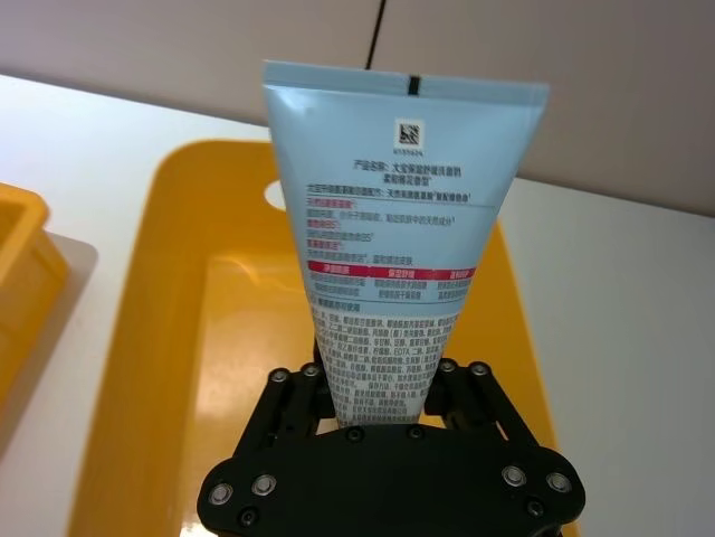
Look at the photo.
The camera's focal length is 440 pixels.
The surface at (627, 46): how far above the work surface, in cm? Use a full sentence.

Relative to the work surface, the height of the surface at (627, 46) is 15.7cm.

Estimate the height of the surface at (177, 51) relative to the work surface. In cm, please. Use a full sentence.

The surface at (177, 51) is 5.2cm above the work surface.

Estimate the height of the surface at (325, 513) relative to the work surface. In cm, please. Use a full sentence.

The surface at (325, 513) is 22.4cm above the work surface.

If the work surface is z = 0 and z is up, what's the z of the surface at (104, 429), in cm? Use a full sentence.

Relative to the work surface, the height of the surface at (104, 429) is 11.1cm.

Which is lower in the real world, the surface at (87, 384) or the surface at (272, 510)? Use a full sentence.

The one that's lower is the surface at (87, 384).

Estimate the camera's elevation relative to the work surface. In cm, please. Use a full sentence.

The camera is 32.0cm above the work surface.

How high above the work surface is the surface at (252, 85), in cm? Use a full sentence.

The surface at (252, 85) is 3.4cm above the work surface.

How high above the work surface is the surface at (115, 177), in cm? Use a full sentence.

The surface at (115, 177) is 0.0cm above the work surface.

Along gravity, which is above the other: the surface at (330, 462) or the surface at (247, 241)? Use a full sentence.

The one that's higher is the surface at (330, 462).

